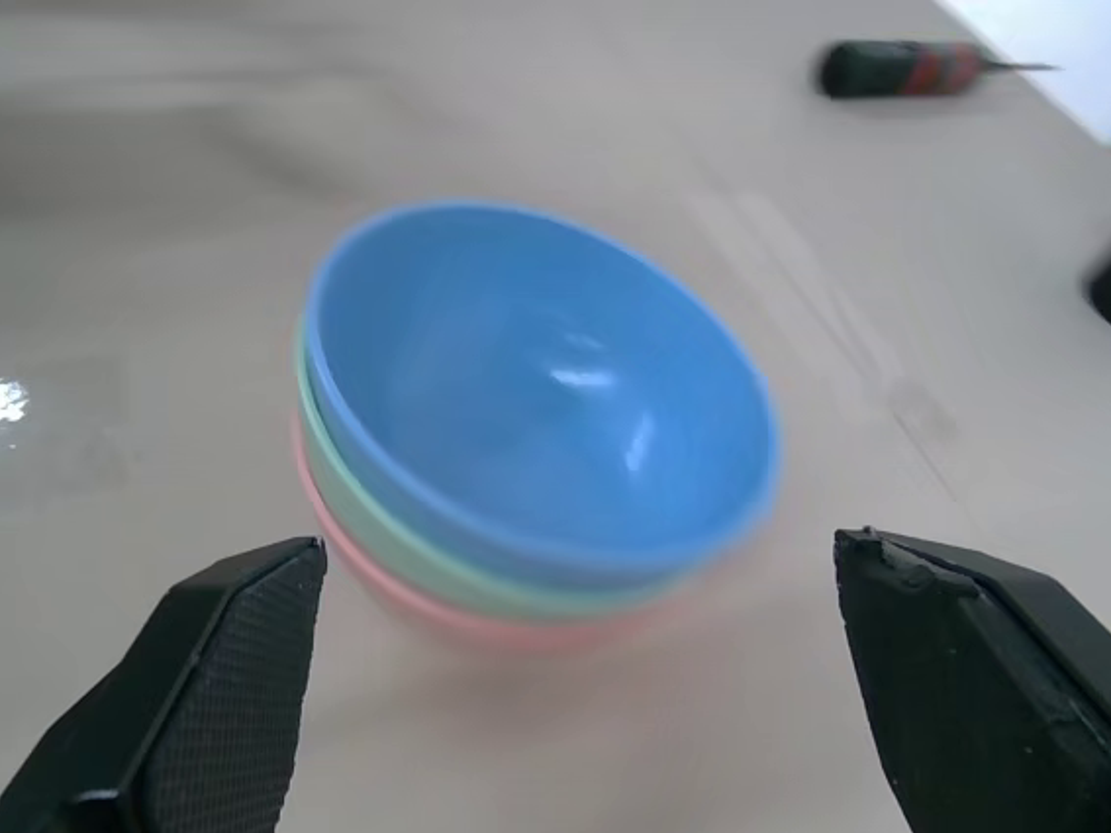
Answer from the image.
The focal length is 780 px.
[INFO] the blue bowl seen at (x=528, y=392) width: 13cm
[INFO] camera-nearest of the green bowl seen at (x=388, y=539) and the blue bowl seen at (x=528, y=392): The green bowl
